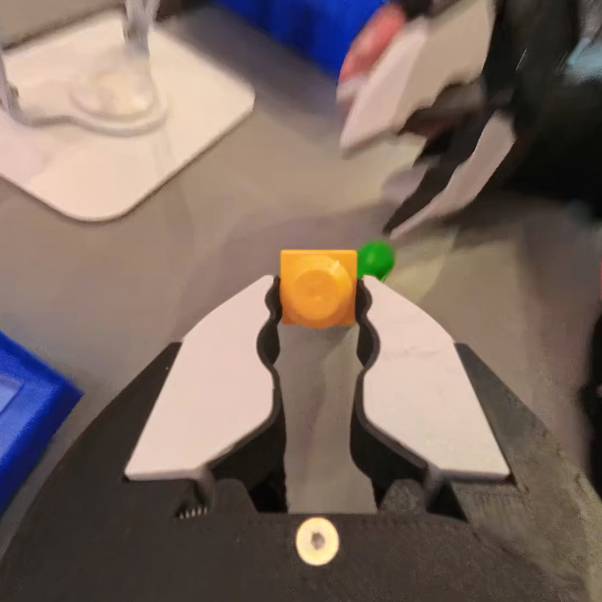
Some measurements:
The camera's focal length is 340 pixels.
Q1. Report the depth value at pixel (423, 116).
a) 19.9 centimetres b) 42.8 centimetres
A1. a)

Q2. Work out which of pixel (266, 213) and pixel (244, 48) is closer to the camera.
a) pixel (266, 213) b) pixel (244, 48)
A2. a)

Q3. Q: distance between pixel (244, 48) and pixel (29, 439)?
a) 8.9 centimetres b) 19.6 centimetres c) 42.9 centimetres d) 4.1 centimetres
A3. c)

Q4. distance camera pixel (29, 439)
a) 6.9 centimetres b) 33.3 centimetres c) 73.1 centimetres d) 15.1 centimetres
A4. d)

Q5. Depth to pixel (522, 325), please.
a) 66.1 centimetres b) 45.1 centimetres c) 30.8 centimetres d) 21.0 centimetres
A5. c)

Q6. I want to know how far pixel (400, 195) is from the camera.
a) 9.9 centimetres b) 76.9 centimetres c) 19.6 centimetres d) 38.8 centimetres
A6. c)

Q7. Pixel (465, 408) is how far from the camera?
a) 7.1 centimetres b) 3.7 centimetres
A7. a)

